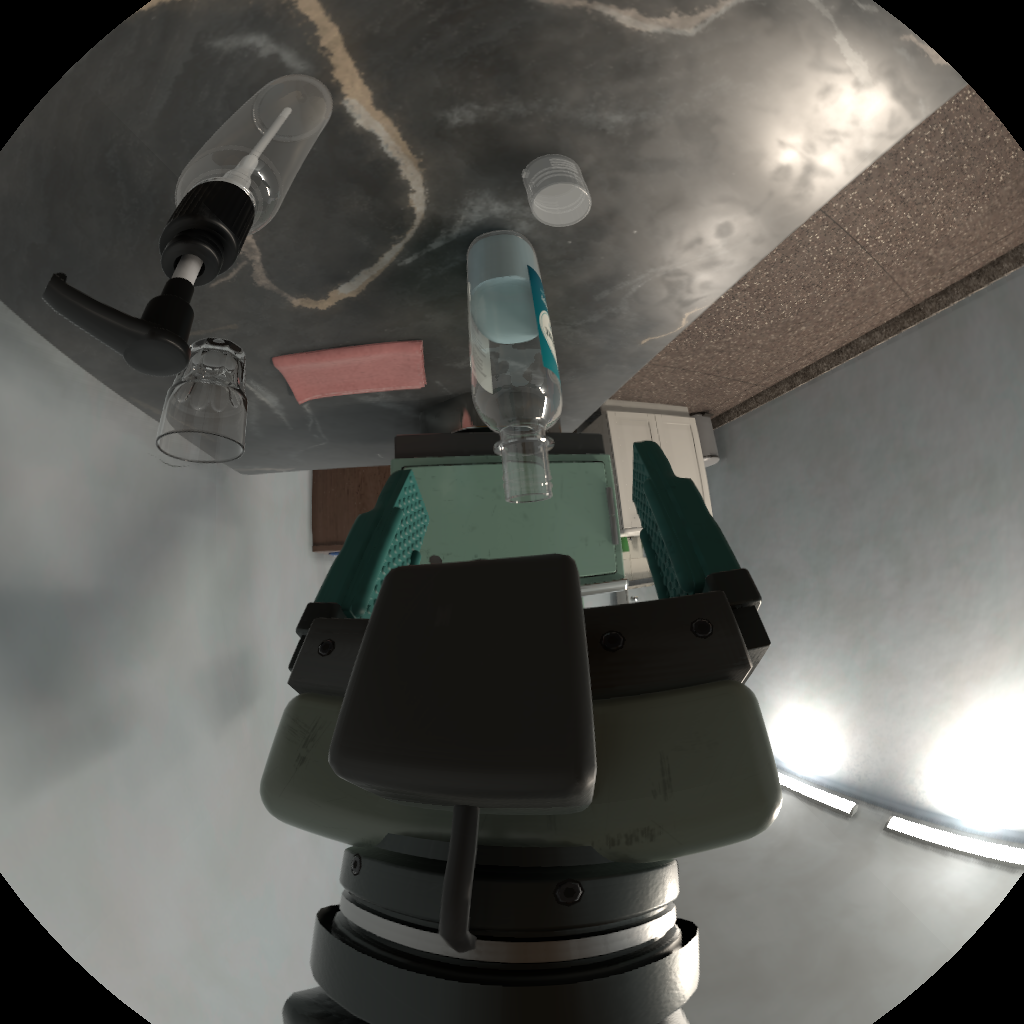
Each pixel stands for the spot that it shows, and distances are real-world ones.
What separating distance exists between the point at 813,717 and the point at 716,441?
2146mm

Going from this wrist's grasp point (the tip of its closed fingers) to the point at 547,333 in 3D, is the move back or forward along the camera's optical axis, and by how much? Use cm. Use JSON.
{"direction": "forward", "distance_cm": 2.6}

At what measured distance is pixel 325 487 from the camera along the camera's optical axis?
1.209 m

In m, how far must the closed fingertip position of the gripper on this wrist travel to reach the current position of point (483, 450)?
0.255

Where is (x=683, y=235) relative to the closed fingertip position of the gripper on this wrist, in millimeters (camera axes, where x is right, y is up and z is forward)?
(109, 171, 28)

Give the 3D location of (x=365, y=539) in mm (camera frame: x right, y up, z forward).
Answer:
(-49, -9, 119)

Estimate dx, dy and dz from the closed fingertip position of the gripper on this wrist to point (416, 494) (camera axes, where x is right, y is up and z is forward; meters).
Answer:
(-0.046, -0.005, -0.001)

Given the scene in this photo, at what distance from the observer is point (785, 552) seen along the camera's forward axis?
2008 mm

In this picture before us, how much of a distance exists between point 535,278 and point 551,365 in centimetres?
6.0

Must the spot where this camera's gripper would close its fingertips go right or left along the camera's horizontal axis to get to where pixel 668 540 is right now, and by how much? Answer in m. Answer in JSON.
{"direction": "right", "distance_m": 0.039}

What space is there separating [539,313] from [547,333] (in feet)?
0.039

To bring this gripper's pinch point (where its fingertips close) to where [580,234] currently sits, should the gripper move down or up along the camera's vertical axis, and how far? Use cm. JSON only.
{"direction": "up", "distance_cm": 16.4}

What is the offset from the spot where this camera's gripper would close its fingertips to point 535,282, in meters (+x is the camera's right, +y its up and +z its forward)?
(0.008, 0.117, 0.028)

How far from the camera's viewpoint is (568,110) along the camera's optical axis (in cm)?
10.3

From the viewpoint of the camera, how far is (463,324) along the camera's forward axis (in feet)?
0.936

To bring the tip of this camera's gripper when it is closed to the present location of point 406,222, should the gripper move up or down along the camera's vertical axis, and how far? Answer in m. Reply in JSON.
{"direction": "up", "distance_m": 0.157}

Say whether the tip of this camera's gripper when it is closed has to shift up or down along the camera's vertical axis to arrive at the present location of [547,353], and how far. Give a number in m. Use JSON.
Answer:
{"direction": "up", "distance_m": 0.067}

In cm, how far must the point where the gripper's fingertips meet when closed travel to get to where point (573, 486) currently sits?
26.4

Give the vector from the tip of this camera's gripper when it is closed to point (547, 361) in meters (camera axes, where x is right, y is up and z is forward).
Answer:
(0.012, 0.062, 0.018)

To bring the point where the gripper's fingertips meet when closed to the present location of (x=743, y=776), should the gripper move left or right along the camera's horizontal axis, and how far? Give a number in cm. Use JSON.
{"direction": "right", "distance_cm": 3.0}
